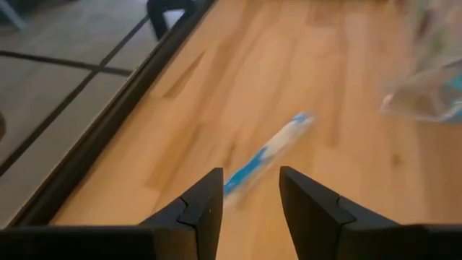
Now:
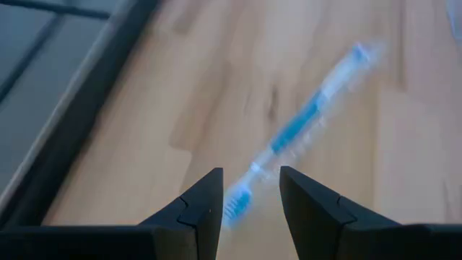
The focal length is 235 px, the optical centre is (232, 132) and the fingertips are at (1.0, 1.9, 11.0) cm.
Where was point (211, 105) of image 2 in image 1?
[182, 154]
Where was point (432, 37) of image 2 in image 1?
[362, 109]
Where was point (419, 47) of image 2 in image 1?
[351, 115]
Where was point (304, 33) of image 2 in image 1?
[262, 101]
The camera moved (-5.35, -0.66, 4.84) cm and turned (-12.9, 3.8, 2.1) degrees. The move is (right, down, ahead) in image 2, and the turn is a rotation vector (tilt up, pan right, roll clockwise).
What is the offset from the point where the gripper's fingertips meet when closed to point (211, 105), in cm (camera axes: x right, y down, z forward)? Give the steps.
Same point in image 1: (182, 154)
Lens distortion: small
Corrected for the turn = (182, 154) rotated by (12.9, -3.8, -2.1) degrees = (165, 103)
Shift in x = 165 − 211 = -46 px
Pixels from centre = 165 − 232 = -67 px
Depth = (focal length × move right − pixels from centre × move ahead) / shift = (235 × (-5.35) − (-67) × 4.84) / (-46) = (-1257.25 − (-324.28)) / (-46) = -932.97 / (-46) = 20.3 cm
Right of the camera = (x − centre x) × depth / focal length = (211 − 232) × 20.3 / 235 = -1.8 cm
Down from the camera = (y − centre y) × depth / focal length = (105 − 132) × 20.3 / 235 = -2.3 cm
Offset = (right, down, depth) − fingertips = (-1.8, -2.3, 20.3) − (1.0, 1.9, 11.0) = (-2.8, -4.2, 9.3) cm
Would closing now pinch that exact spot? no
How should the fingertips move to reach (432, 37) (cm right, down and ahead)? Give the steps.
Same point in image 1: (362, 109)
Lens distortion: small
Corrected for the turn = (362, 109) rotated by (12.9, -3.8, -2.1) degrees = (346, 51)
Shift in x = 346 − 432 = -86 px
Pixels from centre = 346 − 232 = 114 px
Depth = (focal length × move right − pixels from centre × move ahead) / shift = (235 × (-5.35) − 114 × 4.84) / (-86) = (-1257.25 − 551.76) / (-86) = -1809.01 / (-86) = 21.0 cm
Right of the camera ≈ 18.2 cm
Down from the camera ≈ -8.6 cm
Offset = (right, down, depth) − fingertips = (18.2, -8.6, 21.0) − (1.0, 1.9, 11.0) = (17.2, -10.5, 10.0) cm
Would closing now pinch that exact spot? no
